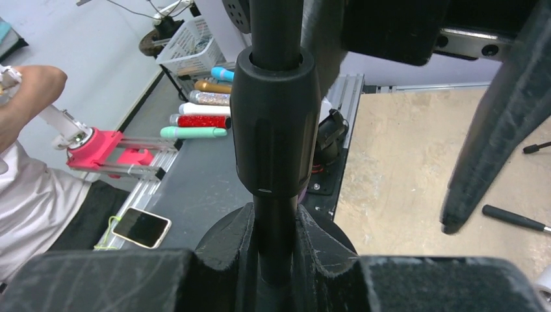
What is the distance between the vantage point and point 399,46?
0.440 ft

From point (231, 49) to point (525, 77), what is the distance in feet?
3.780

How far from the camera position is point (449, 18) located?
12.8cm

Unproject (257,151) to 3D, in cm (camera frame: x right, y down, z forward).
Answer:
(-0.7, -0.2, 8.4)

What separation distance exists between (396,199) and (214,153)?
49.6cm

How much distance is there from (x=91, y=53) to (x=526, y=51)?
2897mm

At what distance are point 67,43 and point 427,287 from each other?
2841 mm

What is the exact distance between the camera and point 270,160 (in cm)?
8.6

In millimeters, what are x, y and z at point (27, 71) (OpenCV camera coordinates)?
(-786, -273, 866)

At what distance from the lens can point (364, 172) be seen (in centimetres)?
61.7

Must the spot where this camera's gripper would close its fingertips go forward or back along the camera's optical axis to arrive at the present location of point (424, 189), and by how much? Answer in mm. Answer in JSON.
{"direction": "forward", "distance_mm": 400}

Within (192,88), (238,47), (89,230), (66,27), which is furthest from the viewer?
(66,27)

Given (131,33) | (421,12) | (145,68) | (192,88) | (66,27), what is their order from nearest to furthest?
(421,12)
(192,88)
(66,27)
(131,33)
(145,68)

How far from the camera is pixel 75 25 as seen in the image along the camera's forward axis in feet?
7.217

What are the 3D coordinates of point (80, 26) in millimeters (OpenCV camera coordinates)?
(-1601, -1066, 2226)

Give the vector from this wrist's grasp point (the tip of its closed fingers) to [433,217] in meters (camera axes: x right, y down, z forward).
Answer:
(0.281, 0.079, 0.363)

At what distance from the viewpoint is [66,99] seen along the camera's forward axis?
7.063ft

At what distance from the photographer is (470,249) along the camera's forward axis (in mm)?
461

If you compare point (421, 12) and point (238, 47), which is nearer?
point (421, 12)

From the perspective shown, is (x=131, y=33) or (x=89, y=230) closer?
(x=89, y=230)

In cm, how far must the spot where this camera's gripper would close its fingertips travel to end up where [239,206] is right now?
52.9

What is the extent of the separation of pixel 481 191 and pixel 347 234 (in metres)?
0.490

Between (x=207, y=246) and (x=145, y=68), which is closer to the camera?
(x=207, y=246)

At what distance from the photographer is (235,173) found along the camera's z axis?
2.392 ft

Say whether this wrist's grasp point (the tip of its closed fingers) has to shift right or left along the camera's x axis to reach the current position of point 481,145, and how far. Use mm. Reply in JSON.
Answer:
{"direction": "right", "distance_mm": 59}

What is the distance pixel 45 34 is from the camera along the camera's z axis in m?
2.020

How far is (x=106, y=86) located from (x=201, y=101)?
6.655 feet
